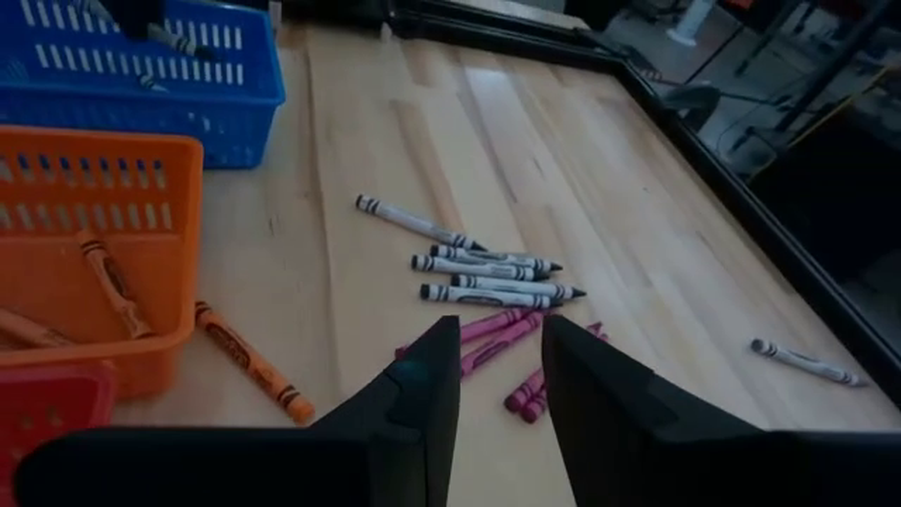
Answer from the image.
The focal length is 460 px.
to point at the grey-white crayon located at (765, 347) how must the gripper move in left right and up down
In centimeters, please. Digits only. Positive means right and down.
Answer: (21, 12)
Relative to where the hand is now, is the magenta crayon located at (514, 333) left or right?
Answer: right
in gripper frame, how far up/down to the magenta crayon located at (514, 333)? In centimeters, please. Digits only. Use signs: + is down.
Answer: 8
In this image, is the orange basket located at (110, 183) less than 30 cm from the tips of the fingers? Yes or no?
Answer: yes
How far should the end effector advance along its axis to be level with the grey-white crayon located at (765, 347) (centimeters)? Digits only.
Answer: 18
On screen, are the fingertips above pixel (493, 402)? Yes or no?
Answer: yes
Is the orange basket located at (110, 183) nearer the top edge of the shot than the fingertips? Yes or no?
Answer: yes
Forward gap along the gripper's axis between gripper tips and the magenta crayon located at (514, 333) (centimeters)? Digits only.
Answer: 13
